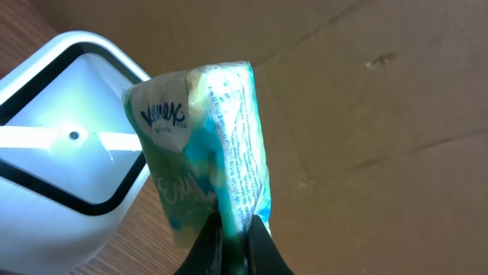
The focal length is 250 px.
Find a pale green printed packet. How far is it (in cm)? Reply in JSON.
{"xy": [192, 111], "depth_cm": 7.4}
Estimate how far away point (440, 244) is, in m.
0.289
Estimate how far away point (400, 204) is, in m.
0.268
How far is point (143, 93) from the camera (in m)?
0.083
